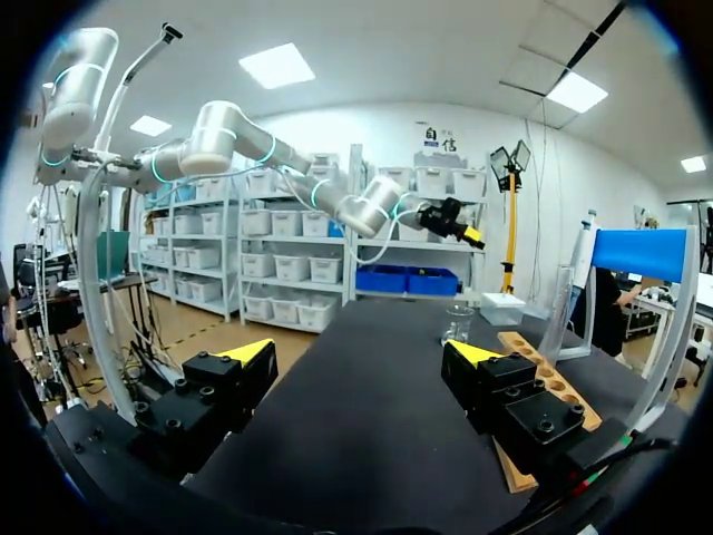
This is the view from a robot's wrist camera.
(1) How far into the scene is the surface at 256,234, counting from the camera? (Unit: centimeters) Spell it out.
Solution: Two hundred ten centimetres
(2) what is distance of the surface at 539,242 to the camera
(Unit: centimeters) Spell it out.
Solution: Two hundred nine centimetres
(3) how far is it the surface at 256,234 to the surface at 433,154
(Unit: centimeters) Spell it out.
Solution: Two hundred one centimetres
(4) The surface at 310,285 or the surface at 264,206: which one is nearer the camera?
Solution: The surface at 310,285
(5) I need to know if the surface at 417,253 is closer than 440 centimetres to the camera. (yes/no)
Solution: Yes
(6) Compute the depth of the surface at 433,154 in camera coordinates. (Unit: centimeters) Spell it out.
Solution: Two hundred twenty-eight centimetres
